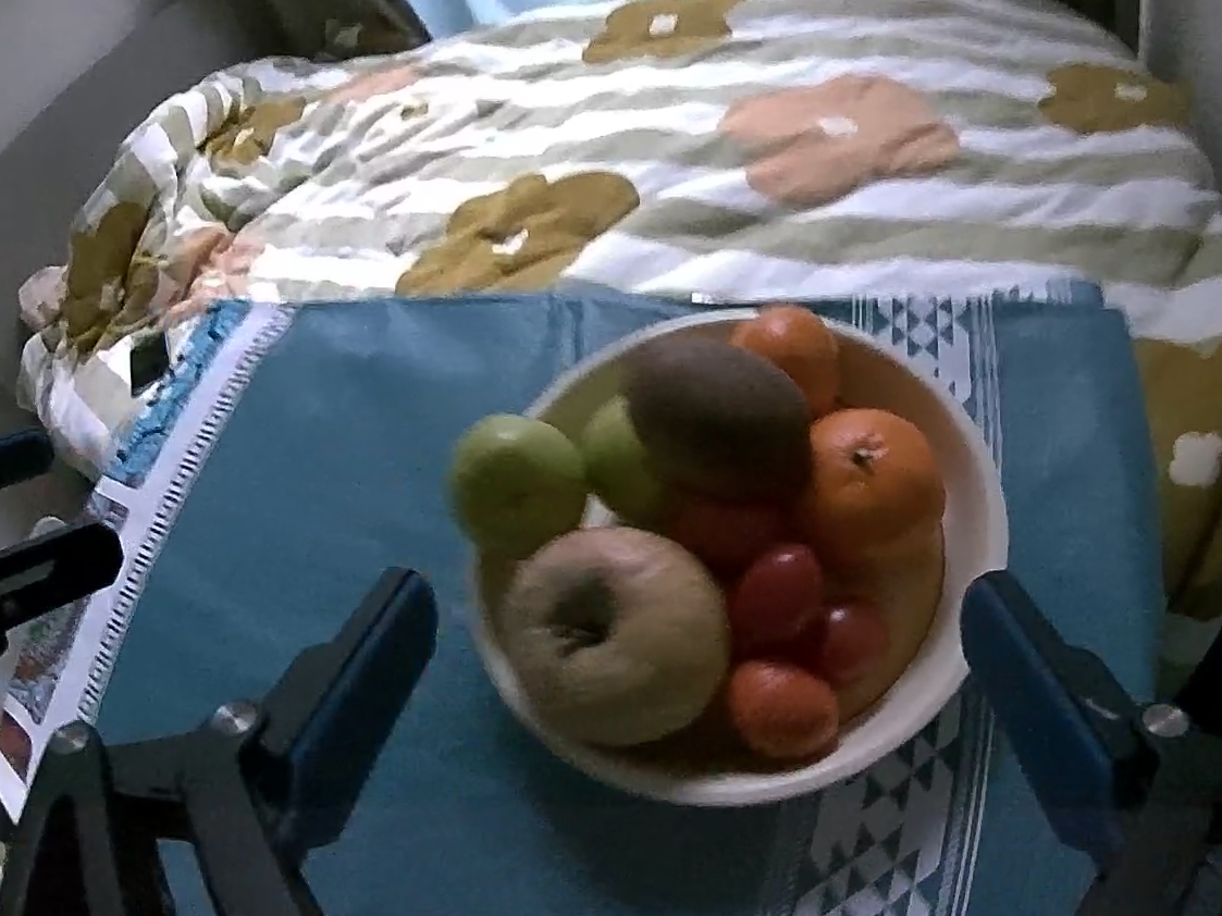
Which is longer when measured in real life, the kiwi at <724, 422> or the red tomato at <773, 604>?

kiwi

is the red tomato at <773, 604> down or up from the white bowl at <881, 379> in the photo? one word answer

down

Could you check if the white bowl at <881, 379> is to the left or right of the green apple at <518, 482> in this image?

right

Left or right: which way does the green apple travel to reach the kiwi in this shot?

right

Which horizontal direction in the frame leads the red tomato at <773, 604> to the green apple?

left

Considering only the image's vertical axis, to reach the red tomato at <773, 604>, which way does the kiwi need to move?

down

